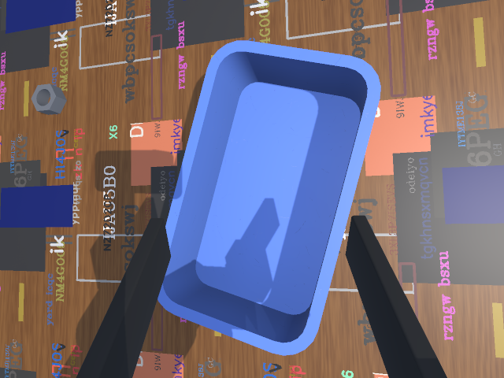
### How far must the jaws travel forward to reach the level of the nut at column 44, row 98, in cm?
About 15 centimeters along the axis.

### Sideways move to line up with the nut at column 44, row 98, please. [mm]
From here, 158 millimeters to the left.

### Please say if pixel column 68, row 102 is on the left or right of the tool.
Left, no doubt.

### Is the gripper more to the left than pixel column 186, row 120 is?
no

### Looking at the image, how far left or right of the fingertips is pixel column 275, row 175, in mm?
Roughly 12 millimeters to the right.

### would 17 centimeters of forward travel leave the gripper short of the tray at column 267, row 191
no

